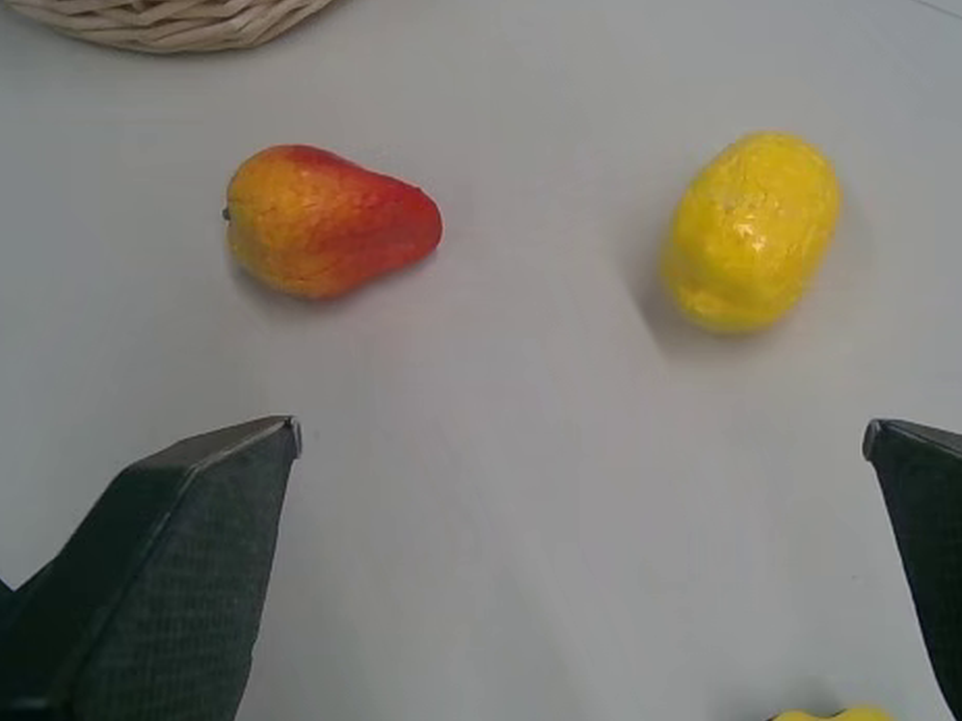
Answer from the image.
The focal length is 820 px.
How far are the lemon seen at 755,219 and the crackled orange-to-red mango seen at 321,225 from each other, in cm? Digits only.
14.1
What's the minimum gripper opening that fits around the lemon, in cm? Digits only.
4.9
how big is the lemon lengthwise
(in cm) Digits only.
7.4
